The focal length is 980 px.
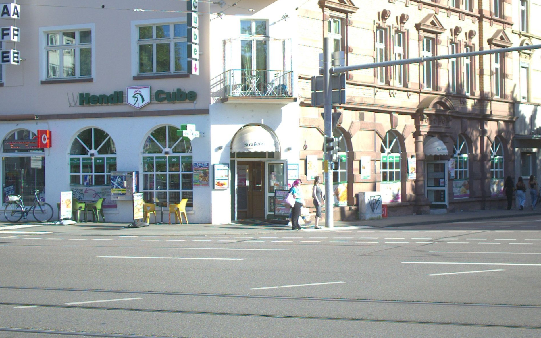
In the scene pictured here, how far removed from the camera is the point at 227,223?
32.5 meters

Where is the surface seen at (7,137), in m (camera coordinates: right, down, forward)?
(-9.87, -1.15, 36.90)

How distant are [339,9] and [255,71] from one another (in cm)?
423

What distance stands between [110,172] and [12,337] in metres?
26.4

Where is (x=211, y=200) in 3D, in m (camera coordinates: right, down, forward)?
(-2.03, 1.09, 33.74)

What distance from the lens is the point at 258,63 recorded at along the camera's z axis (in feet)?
112

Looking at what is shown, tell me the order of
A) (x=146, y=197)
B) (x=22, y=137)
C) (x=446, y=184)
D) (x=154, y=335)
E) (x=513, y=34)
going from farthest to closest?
(x=513, y=34), (x=446, y=184), (x=22, y=137), (x=146, y=197), (x=154, y=335)

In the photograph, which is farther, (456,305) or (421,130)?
(421,130)

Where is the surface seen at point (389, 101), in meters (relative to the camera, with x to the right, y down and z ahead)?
(4.73, -2.65, 39.15)

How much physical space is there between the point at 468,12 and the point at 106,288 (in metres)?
34.5

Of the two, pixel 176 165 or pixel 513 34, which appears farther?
pixel 513 34

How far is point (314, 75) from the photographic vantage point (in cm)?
3467

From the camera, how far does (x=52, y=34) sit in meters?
36.2

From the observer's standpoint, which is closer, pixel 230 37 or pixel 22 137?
pixel 230 37

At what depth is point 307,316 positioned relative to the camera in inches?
407

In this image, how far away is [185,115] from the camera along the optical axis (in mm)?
34080

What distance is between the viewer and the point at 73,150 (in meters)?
35.8

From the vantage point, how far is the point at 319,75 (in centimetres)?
3488

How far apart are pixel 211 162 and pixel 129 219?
381cm

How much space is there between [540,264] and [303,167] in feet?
60.1

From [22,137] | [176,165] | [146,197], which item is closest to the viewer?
[146,197]

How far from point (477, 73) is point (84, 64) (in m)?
19.1

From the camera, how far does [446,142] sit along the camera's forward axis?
41.8 metres
